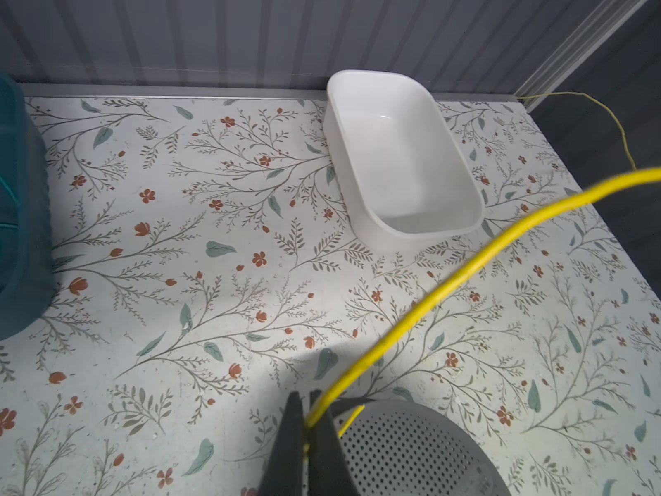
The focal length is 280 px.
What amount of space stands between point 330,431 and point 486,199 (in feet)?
1.554

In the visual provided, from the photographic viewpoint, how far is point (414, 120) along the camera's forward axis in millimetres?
437

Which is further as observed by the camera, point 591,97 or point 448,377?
point 591,97

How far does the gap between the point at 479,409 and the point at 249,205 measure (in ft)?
1.099

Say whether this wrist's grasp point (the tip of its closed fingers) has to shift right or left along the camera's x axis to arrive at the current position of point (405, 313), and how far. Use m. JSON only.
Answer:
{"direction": "right", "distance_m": 0.096}

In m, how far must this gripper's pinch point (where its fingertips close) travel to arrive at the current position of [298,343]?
0.197

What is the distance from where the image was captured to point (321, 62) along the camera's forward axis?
444mm

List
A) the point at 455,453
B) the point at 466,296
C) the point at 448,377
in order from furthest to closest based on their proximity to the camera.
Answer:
the point at 466,296
the point at 448,377
the point at 455,453

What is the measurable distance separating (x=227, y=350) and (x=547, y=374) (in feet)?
1.246

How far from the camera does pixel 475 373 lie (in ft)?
1.100

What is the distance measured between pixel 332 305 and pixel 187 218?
0.611ft

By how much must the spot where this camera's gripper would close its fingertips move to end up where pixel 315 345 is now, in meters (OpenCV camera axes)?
(-0.008, 0.044, 0.196)

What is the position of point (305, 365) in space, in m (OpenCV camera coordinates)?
(-0.026, 0.110, 0.278)

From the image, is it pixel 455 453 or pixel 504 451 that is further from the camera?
pixel 504 451

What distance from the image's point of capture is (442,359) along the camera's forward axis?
12.96 inches

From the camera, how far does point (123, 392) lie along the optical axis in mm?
222

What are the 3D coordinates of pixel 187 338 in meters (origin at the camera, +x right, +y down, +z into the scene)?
(-0.137, 0.081, 0.254)

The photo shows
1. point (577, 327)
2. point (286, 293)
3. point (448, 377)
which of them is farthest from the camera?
point (577, 327)

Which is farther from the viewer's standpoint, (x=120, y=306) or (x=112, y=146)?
(x=112, y=146)

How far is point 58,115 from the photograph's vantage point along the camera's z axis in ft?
0.976

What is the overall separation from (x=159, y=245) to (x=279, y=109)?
251 millimetres

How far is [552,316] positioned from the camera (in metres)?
0.406

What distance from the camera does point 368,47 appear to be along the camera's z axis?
450 millimetres

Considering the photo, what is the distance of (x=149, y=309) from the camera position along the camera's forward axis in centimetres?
25.2

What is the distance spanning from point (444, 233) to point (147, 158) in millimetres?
353

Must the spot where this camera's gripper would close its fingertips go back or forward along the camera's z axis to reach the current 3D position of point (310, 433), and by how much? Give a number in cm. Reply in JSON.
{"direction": "back", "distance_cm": 1.8}

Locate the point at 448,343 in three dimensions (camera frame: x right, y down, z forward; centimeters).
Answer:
(13.5, 10.4, 34.0)
